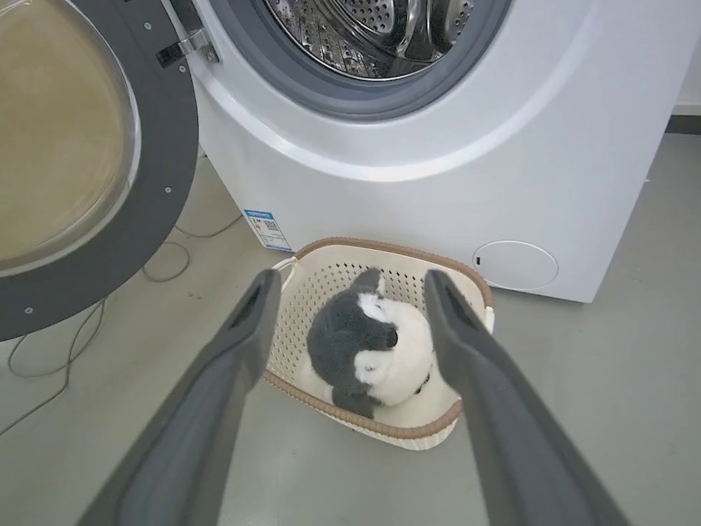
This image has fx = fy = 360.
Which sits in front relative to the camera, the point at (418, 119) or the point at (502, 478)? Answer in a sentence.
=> It looks like the point at (502, 478) is nearer.
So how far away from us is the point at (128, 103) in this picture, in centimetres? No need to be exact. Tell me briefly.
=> About 40cm.
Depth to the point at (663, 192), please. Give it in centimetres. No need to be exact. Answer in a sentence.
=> The camera is 67cm from the point at (663, 192).
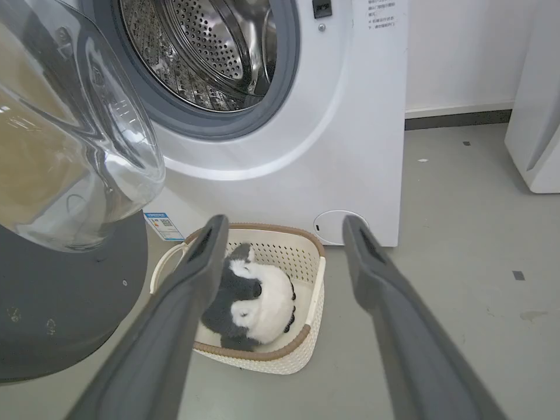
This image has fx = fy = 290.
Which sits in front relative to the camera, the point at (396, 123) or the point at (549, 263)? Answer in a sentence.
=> It looks like the point at (396, 123) is nearer.
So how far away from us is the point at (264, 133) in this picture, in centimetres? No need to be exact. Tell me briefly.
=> About 50cm.
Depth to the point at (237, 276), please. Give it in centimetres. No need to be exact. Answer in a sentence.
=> The camera is 45cm from the point at (237, 276).
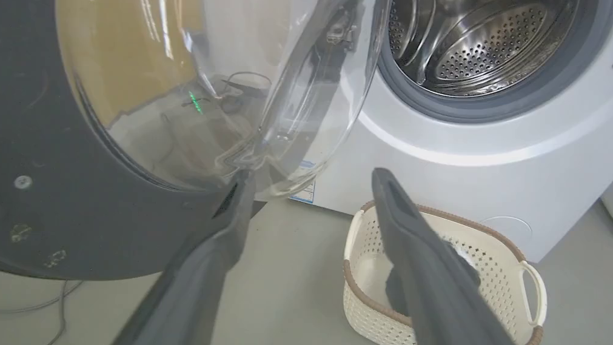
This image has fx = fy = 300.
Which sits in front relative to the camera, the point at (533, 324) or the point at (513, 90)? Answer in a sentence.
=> It looks like the point at (533, 324) is nearer.
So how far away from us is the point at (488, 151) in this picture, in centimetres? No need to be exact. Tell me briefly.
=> About 53cm.
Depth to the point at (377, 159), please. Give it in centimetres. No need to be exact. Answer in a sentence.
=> The camera is 60cm from the point at (377, 159).
